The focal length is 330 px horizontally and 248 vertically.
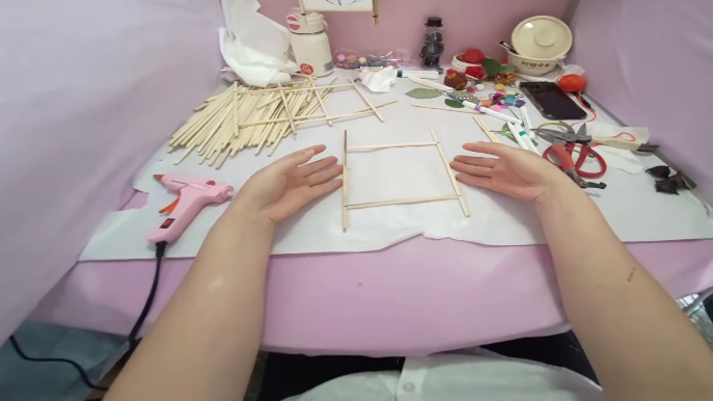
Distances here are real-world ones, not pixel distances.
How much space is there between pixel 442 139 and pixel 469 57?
372 mm

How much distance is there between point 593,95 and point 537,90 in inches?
4.76

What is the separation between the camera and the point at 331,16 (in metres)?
0.645

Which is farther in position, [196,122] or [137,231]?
[196,122]

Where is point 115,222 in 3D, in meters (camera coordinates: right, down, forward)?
(-0.291, 0.026, 0.481)

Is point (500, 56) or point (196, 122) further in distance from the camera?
point (500, 56)

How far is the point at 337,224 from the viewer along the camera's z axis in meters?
0.440

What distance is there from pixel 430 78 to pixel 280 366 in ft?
2.314

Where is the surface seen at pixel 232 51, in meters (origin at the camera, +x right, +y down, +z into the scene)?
(-0.259, -0.403, 0.647)

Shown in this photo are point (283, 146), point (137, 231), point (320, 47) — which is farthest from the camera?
point (320, 47)

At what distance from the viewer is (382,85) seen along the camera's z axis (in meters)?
0.646

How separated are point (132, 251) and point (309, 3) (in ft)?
1.816

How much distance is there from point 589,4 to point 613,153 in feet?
1.452

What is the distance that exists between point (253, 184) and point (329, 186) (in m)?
0.107

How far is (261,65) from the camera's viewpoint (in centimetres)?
66.5

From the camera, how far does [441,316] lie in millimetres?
383

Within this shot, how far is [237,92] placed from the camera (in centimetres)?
66.2

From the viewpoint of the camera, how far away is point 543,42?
23.28 inches

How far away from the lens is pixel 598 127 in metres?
0.517

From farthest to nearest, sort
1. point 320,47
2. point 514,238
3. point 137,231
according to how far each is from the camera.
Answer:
point 320,47, point 137,231, point 514,238

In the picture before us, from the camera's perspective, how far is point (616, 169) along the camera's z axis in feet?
1.506

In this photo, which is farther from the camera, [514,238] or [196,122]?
[196,122]

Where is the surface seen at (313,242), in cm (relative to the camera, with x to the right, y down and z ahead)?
(-4.7, 5.9, 43.1)
